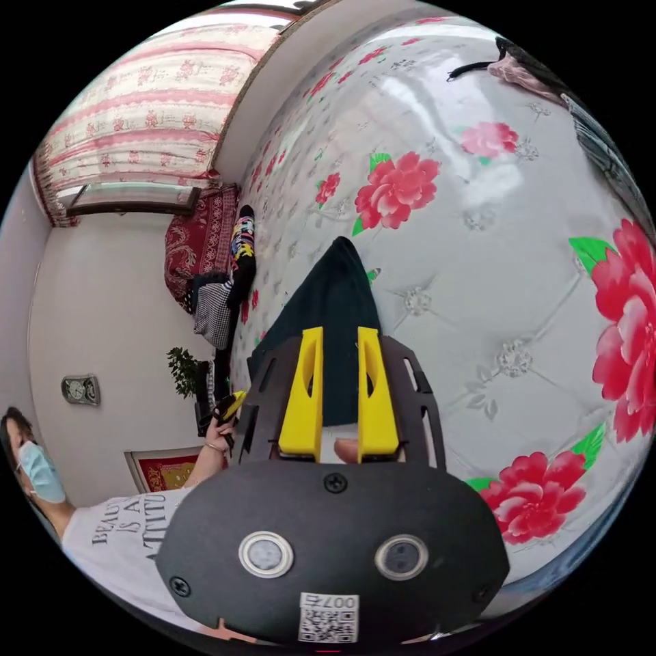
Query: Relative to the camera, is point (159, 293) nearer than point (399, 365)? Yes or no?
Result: No.
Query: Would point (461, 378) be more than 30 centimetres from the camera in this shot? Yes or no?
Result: No.
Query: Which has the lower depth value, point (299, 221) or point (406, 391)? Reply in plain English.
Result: Of the two, point (299, 221) and point (406, 391), the one nearest the camera is point (406, 391).
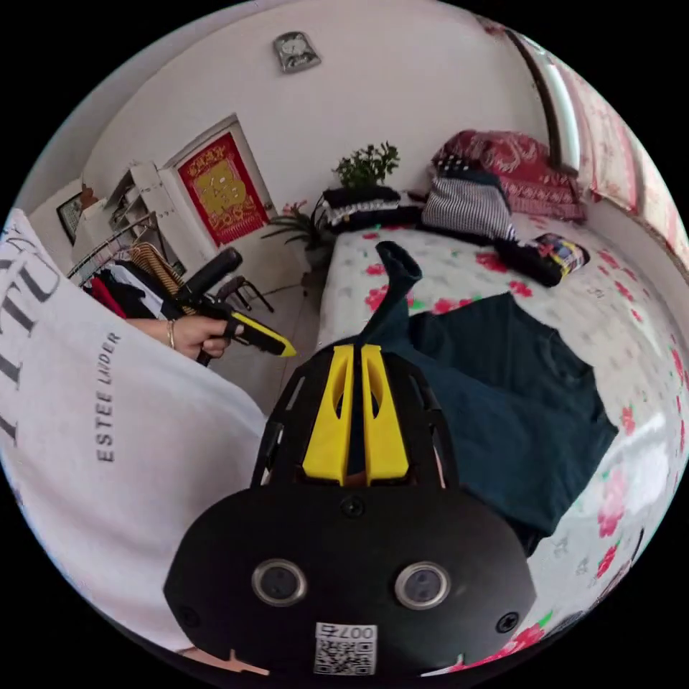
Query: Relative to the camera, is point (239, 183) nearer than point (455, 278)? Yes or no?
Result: No.
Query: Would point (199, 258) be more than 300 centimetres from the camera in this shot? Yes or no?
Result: No.
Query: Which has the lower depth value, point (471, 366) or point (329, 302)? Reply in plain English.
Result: Of the two, point (471, 366) and point (329, 302), the one nearest the camera is point (471, 366).
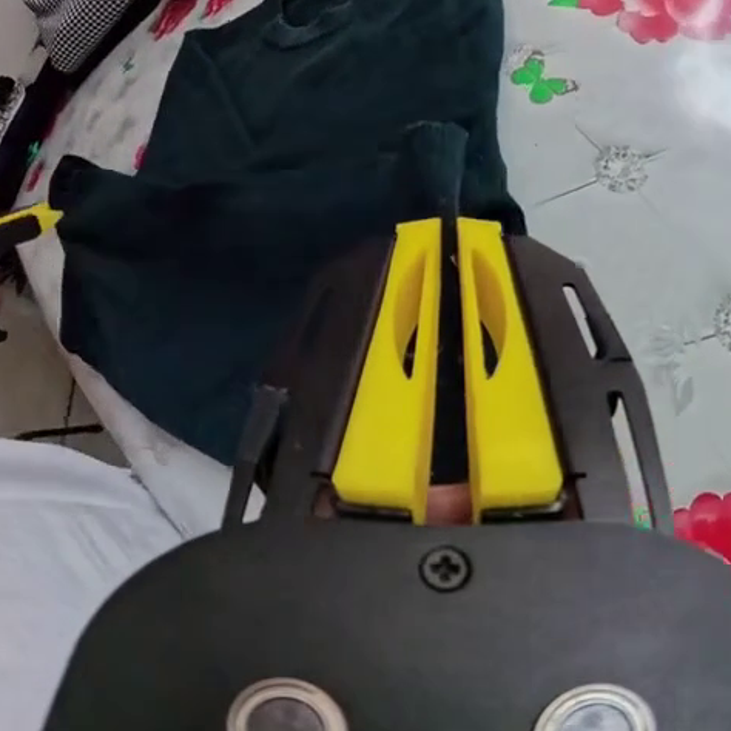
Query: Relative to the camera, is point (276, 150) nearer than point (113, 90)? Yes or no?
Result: Yes.
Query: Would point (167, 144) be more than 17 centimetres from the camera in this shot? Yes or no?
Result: Yes.
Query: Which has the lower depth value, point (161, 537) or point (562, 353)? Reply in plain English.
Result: Of the two, point (161, 537) and point (562, 353), the one nearest the camera is point (562, 353).
